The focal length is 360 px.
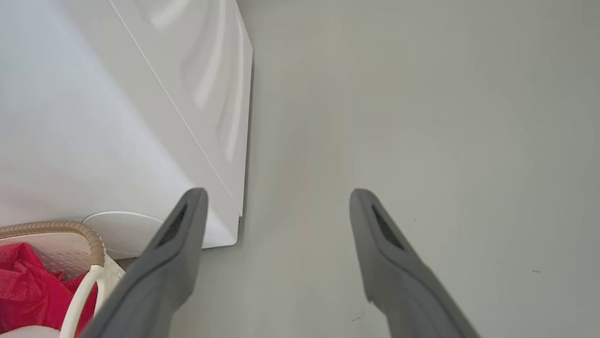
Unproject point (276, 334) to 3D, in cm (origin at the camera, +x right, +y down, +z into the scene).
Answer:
(-2.6, 17.4, 39.3)

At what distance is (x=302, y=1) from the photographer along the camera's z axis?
770mm

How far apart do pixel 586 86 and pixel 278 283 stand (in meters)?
0.476

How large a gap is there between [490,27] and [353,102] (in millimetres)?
265

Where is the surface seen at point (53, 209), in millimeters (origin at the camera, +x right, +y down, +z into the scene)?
(-261, 44, 359)

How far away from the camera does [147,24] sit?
0.893 ft

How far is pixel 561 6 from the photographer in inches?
23.13

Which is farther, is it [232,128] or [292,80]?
[292,80]

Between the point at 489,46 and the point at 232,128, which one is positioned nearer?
the point at 232,128

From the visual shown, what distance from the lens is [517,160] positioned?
0.453m

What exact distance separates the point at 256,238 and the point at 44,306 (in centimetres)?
24.1

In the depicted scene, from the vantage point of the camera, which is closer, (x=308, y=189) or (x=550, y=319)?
(x=550, y=319)

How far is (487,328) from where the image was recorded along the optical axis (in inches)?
14.19

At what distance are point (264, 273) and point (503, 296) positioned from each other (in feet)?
0.812

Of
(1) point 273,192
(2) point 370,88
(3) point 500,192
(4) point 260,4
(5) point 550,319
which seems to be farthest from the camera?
(4) point 260,4

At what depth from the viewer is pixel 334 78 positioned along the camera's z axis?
1.999ft

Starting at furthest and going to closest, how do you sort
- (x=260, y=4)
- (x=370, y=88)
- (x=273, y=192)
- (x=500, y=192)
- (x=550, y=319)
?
(x=260, y=4) → (x=370, y=88) → (x=273, y=192) → (x=500, y=192) → (x=550, y=319)

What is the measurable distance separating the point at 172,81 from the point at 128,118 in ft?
0.211

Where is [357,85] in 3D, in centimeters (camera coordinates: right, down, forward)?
(9.2, -13.8, 58.7)

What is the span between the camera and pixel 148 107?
0.865ft

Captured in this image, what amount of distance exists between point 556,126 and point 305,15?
1.607ft

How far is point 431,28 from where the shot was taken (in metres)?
0.629

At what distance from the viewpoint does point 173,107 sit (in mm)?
303
